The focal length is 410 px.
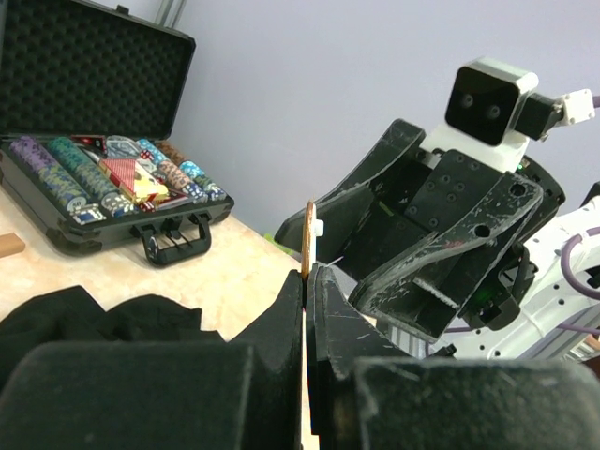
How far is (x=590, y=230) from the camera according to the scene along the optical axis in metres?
0.40

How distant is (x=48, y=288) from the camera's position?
48.9 centimetres

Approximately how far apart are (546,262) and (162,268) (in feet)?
1.66

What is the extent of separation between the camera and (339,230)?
0.758 feet

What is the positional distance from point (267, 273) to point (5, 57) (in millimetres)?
502

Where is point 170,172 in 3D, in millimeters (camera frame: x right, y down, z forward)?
(-233, -95, 733)

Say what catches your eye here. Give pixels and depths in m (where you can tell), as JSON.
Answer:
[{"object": "garment", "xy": [49, 323], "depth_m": 0.392}, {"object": "brooch", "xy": [307, 238]}]

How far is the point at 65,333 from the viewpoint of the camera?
397 millimetres

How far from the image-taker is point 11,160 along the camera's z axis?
554 millimetres

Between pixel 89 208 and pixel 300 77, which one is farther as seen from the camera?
pixel 300 77

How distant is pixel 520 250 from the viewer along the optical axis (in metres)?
0.32

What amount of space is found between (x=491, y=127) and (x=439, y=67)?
0.53 m

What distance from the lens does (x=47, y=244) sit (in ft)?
1.77

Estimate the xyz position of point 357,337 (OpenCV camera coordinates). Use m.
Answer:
(0.012, 0.024, 0.085)

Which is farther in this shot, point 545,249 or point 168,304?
point 168,304

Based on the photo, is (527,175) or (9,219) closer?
(527,175)

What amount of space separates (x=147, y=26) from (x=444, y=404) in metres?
0.78

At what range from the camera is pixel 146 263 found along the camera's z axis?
60.9 centimetres
